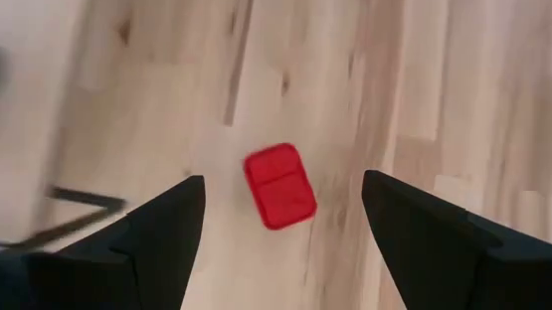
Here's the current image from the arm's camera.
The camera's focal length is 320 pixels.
Operator: What distance separates the tin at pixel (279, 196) from the camera?
A) 26 centimeters B) 54 centimeters
Robot: A)
Operator: Homework: in the wrist camera image, how far above or below the gripper axis is the tin?
A) up 8 centimeters B) down 8 centimeters
Robot: B)
